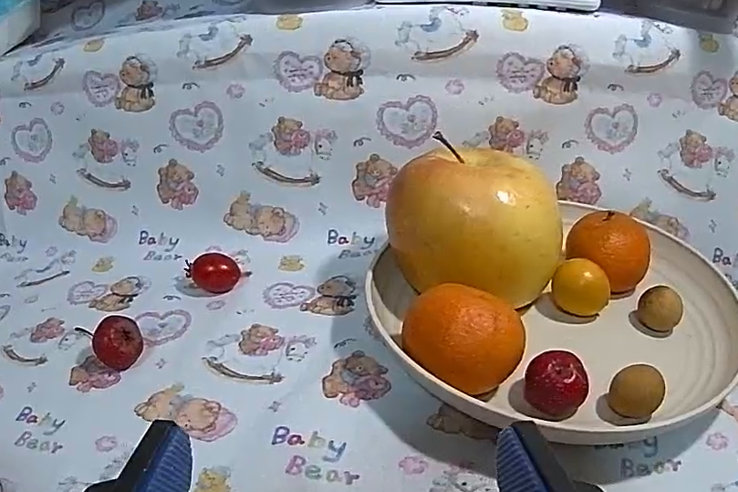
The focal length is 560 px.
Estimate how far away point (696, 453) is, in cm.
19.2
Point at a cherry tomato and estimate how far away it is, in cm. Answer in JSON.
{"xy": [214, 272], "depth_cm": 31.2}
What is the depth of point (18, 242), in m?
0.38
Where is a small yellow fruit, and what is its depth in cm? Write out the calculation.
Position in the image: (579, 286)
Endpoints: (580, 258), (580, 318)
Size in the image = 318 - 258 = 60 px
Physical size ~ 3.0 cm
Depth = focal length * physical size / size in the image = 560 * 3.0 / 60 = 28.0 cm
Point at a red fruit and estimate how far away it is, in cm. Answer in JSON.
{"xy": [554, 382], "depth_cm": 21.1}
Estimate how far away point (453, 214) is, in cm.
24.3
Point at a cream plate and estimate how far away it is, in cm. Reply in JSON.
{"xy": [709, 306], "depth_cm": 25.5}
